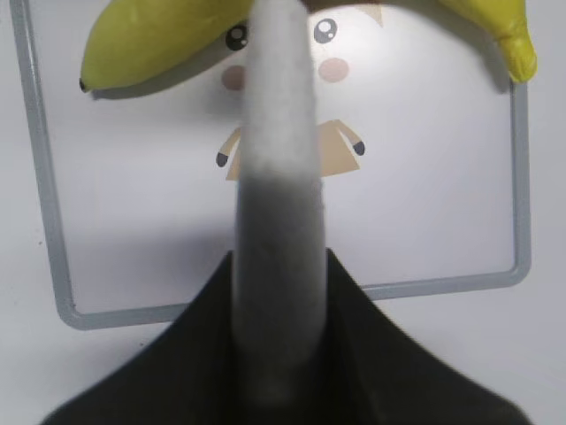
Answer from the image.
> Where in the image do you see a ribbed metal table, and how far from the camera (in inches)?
Not in view
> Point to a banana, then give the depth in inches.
(151, 40), 6.2 inches
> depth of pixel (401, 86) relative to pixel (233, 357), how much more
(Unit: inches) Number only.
4.2
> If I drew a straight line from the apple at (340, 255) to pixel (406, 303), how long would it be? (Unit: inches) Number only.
Apple not visible
